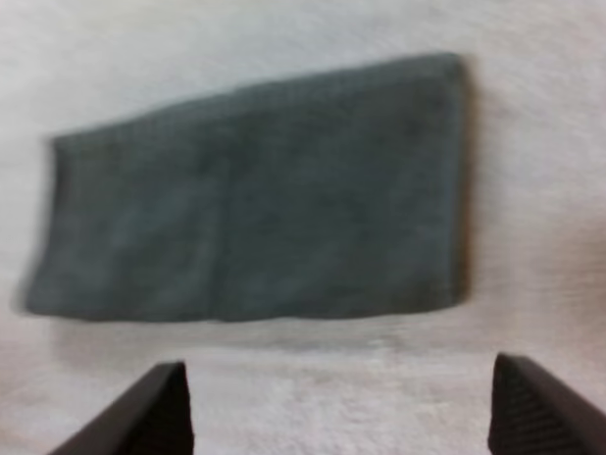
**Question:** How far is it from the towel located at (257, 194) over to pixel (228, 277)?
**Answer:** 50 mm

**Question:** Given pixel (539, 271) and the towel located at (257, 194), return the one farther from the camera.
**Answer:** The towel located at (257, 194)

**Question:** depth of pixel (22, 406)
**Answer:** 410 mm

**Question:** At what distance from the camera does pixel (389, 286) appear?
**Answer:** 296 mm

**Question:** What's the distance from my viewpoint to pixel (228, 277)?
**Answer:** 342 mm

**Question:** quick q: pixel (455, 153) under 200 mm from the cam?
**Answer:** No

